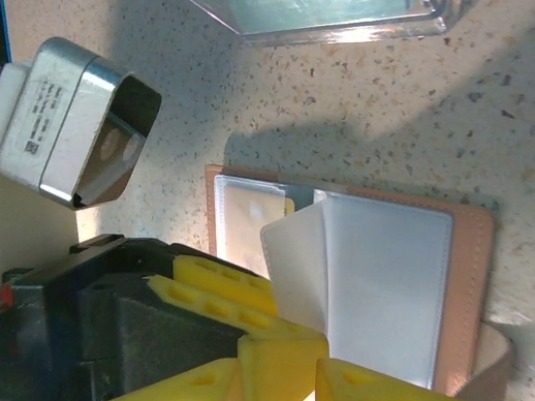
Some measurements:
With respect to the gripper tips, the lateral displacement of the brown card holder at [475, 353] is 71 millimeters to the right.
To be level with the brown card holder, the gripper must still advance 41 millimeters.
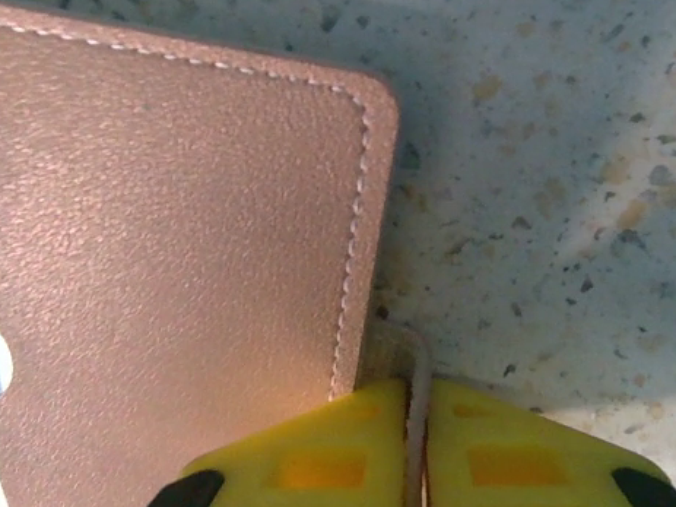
With respect to the gripper tips, the lateral displacement of the brown leather card holder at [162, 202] is 34 millimeters to the left.
